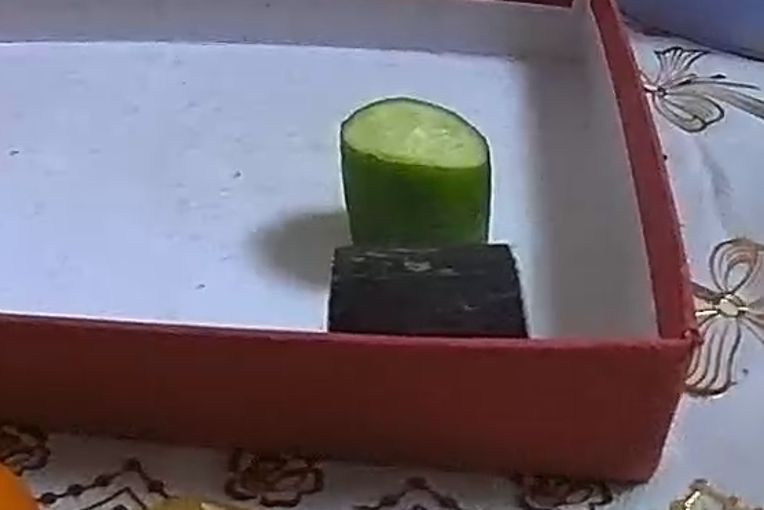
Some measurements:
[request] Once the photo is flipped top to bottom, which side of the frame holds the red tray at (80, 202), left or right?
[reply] left
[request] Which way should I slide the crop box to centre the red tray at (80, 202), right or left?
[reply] left
